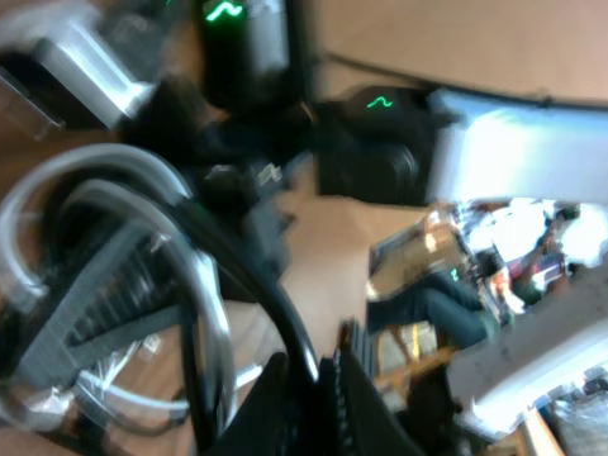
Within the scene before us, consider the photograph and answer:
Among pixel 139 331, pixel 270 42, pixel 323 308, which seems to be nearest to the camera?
pixel 139 331

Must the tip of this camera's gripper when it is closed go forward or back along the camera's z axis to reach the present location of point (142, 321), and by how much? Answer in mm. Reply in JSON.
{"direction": "forward", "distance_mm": 61}

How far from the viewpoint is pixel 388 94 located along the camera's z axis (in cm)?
24.5

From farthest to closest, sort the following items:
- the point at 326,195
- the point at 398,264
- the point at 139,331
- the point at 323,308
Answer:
the point at 398,264 → the point at 323,308 → the point at 326,195 → the point at 139,331

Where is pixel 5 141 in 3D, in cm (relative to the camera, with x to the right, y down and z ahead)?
(-21.7, -6.3, 30.3)

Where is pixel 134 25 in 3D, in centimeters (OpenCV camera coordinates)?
(-6.5, -7.8, 15.9)

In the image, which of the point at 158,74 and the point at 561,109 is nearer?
the point at 158,74

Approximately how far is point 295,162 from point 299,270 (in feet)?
1.298

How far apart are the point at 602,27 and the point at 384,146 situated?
2.562 feet

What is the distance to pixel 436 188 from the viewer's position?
0.751ft

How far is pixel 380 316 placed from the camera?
1.931m

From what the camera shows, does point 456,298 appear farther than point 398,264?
No

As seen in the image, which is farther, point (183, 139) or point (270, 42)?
point (270, 42)

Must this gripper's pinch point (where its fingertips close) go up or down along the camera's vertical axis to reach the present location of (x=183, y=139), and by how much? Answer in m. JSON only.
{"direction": "up", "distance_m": 0.072}

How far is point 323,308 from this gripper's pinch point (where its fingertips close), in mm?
523

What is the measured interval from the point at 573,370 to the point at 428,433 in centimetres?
14.1

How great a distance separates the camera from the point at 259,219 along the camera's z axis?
0.176 m

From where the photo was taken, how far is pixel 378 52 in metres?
0.788

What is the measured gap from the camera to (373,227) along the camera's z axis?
3.237 ft

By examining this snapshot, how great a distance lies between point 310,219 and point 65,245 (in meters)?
0.590

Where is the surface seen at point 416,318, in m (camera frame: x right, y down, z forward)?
(0.518, 0.417, 1.883)

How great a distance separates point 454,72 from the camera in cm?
78.9

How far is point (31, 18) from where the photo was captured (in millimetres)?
138

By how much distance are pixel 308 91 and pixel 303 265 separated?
16.56 inches

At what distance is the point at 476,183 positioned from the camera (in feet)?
0.768

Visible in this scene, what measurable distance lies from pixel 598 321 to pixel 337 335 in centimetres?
36.3

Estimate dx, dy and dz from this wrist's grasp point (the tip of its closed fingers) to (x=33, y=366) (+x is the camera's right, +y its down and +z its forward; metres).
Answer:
(-0.090, 0.011, 0.040)
